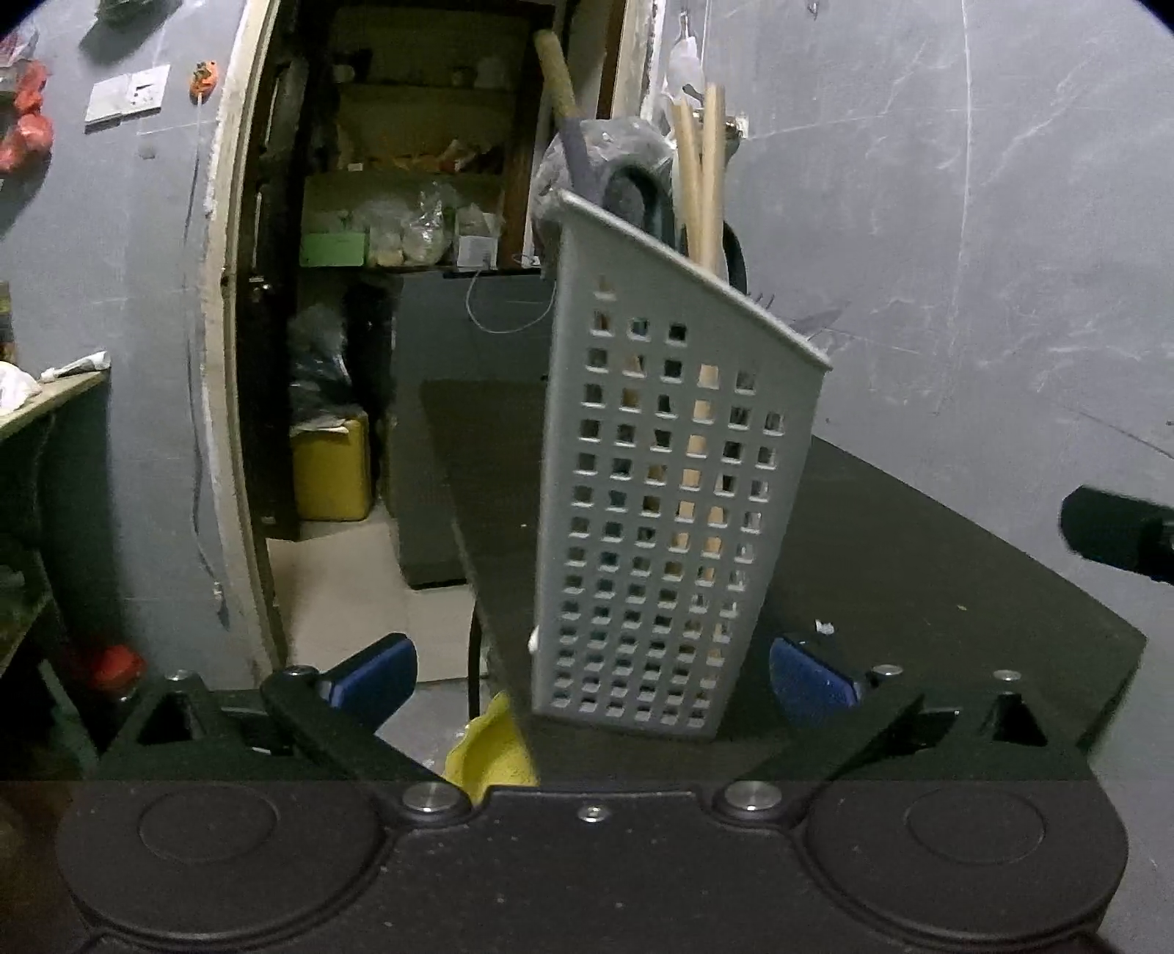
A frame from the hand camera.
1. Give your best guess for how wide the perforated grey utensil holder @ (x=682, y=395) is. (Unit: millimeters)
Best guess: 73 mm.
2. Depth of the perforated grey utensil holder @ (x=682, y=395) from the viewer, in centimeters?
Around 14.4 cm.
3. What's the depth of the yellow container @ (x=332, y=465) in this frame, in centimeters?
The depth is 170.4 cm.
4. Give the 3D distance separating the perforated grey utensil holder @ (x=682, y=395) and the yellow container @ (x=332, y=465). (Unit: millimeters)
1802 mm
